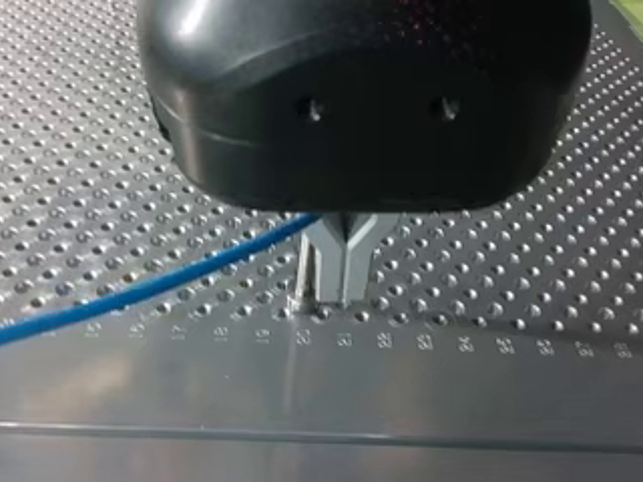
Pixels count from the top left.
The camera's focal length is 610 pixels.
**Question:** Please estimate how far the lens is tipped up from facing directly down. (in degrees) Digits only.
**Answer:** 50

